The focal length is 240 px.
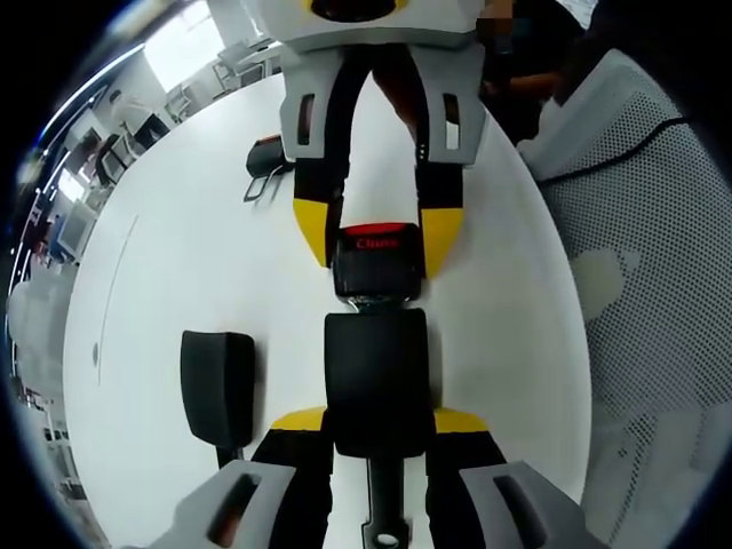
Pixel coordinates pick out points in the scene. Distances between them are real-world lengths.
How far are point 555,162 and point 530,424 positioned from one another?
221 millimetres

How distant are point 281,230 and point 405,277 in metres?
0.107

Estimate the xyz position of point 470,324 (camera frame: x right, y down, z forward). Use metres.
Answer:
(0.054, 0.018, 0.134)

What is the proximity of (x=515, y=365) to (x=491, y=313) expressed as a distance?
35mm

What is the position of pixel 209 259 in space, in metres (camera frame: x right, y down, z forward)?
(-0.147, -0.030, 0.173)

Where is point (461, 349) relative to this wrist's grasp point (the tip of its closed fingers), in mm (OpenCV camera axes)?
(44, -26, 14)

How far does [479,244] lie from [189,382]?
210 mm

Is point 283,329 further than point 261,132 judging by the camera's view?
No

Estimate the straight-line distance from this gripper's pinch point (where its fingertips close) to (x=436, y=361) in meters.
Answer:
0.038

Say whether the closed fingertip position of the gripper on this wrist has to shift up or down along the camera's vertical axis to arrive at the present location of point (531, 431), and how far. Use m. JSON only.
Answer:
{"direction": "down", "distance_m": 0.025}

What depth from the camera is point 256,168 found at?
7.29 inches

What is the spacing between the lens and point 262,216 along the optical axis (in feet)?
0.591

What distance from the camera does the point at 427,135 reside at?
9.4 cm

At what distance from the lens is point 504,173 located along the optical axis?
0.561ft

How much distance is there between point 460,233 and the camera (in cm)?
15.4

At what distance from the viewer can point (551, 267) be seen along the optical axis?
13.9 cm

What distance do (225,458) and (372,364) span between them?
0.407ft

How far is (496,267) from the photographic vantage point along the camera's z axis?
144 millimetres

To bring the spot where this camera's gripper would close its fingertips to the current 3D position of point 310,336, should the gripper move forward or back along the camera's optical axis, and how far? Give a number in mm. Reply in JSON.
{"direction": "forward", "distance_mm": 26}

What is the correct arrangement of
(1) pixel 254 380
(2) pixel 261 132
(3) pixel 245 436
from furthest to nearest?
(2) pixel 261 132 > (1) pixel 254 380 > (3) pixel 245 436

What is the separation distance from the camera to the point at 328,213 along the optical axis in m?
0.123

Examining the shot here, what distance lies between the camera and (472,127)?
86 millimetres

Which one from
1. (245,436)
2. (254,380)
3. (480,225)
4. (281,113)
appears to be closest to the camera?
(281,113)

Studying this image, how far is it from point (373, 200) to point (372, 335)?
111 mm

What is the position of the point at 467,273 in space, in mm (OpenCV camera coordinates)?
(56, -12, 144)

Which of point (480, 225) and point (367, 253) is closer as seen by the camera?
point (367, 253)

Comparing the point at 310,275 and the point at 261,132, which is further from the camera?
the point at 261,132
